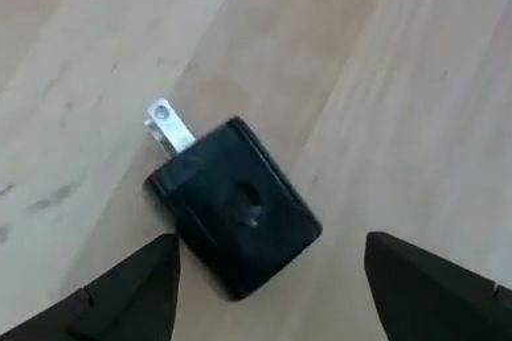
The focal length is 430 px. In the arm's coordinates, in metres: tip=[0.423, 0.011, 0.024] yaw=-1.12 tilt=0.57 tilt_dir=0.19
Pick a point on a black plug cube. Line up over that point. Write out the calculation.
Black plug cube: pixel (232, 200)
Going straight down, the gripper lands at: (264, 247)
Offset right in the image: about -0.009 m
Offset up in the image: about 0.013 m
Image right, in the arm's axes = (cos(yaw), sin(yaw)) = (cos(-1.12), sin(-1.12)) = (0.436, -0.900)
Image up, in the arm's axes = (-sin(yaw), cos(yaw)) = (0.900, 0.436)
Move = offset right * image right + offset up * image up = -0.009 * (0.436, -0.900) + 0.013 * (0.900, 0.436) = (0.008, 0.014) m
New position = tip + move = (0.423, 0.011) + (0.008, 0.014) = (0.431, 0.025) m
Length of the move = sqrt(0.008^2 + 0.014^2) = 0.016 m
Lined up already (within 0.02 m)? 0.016 < 0.02, so yes
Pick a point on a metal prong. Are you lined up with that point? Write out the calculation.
Metal prong: pixel (170, 132)
Going straight down, the gripper lands at: (264, 247)
Offset right in the image: about -0.026 m
Offset up in the image: about 0.037 m
Image right, in the arm's axes = (cos(yaw), sin(yaw)) = (cos(-1.12), sin(-1.12)) = (0.436, -0.900)
Image up, in the arm's axes = (-sin(yaw), cos(yaw)) = (0.900, 0.436)
Move = offset right * image right + offset up * image up = -0.026 * (0.436, -0.900) + 0.037 * (0.900, 0.436) = (0.022, 0.040) m
New position = tip + move = (0.423, 0.011) + (0.022, 0.040) = (0.445, 0.051) m
Length of the move = sqrt(0.022^2 + 0.040^2) = 0.046 m
Lined up (within 0.02 m)? 0.046 >= 0.02, so no
